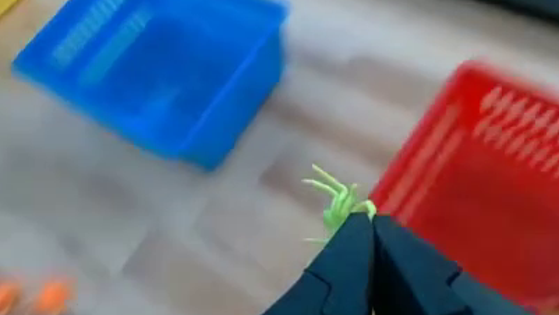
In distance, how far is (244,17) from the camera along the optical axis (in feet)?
1.00

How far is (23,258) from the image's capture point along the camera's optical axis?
319mm

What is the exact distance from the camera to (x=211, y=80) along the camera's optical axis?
33.6 centimetres

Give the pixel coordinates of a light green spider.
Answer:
(336,200)

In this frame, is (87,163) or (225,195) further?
(87,163)

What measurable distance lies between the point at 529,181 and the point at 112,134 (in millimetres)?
282

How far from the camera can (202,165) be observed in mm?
285

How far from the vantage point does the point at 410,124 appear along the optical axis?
0.28 m

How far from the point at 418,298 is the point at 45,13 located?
44.9 centimetres

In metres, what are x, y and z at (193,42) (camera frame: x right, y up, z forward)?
(-0.065, 0.088, 0.357)

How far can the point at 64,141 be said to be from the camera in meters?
0.35

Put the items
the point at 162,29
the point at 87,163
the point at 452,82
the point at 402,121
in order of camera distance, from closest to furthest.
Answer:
1. the point at 452,82
2. the point at 402,121
3. the point at 87,163
4. the point at 162,29

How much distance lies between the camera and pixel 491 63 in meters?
0.28

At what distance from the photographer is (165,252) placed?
29.2 centimetres

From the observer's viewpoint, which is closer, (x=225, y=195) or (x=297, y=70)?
(x=225, y=195)

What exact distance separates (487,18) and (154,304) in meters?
0.28

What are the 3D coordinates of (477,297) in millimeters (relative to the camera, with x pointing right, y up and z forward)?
(29, -21, 63)
